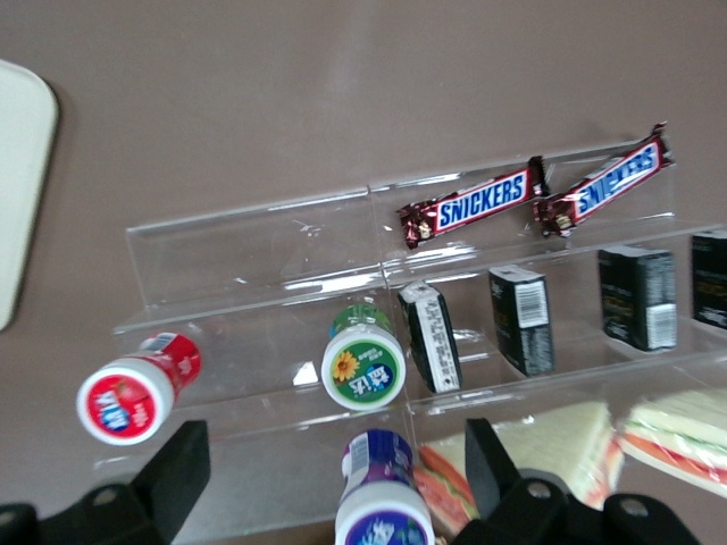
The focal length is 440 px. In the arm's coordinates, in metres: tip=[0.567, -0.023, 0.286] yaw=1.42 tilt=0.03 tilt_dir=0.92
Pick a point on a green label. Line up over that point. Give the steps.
Green label: at (364, 366)
Going straight down, the gripper lands at: (349, 325)
Offset right in the picture ~ 0.009 m
Offset up in the picture ~ -0.026 m
Picture right, in the arm's axes = (cos(yaw), sin(yaw)) = (cos(1.42), sin(1.42)) = (0.150, 0.989)
Picture up, in the arm's axes = (-sin(yaw), cos(yaw)) = (-0.989, 0.150)
Move = offset right * picture right + offset up * picture up = 0.009 * (0.150, 0.989) + (-0.026) * (-0.989, 0.150) = (0.027, 0.005) m
Goal = tip + move = (0.567, -0.023) + (0.027, 0.005) = (0.594, -0.018) m
Length of the move = sqrt(0.027**2 + 0.005**2) = 0.027 m
Lined up before the move (within 0.02 m)? 0.027 >= 0.02, so no
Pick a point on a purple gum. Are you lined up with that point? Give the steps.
Purple gum: at (381, 505)
Going straight down, the gripper lands at: (349, 325)
Offset right in the picture ~ 0.017 m
Offset up in the picture ~ -0.082 m
Picture right, in the arm's axes = (cos(yaw), sin(yaw)) = (cos(1.42), sin(1.42)) = (0.150, 0.989)
Picture up, in the arm's axes = (-sin(yaw), cos(yaw)) = (-0.989, 0.150)
Move = offset right * picture right + offset up * picture up = 0.017 * (0.150, 0.989) + (-0.082) * (-0.989, 0.150) = (0.084, 0.005) m
Goal = tip + move = (0.567, -0.023) + (0.084, 0.005) = (0.651, -0.018) m
Length of the move = sqrt(0.084**2 + 0.005**2) = 0.084 m
Lined up (within 0.02 m)? 0.084 >= 0.02, so no
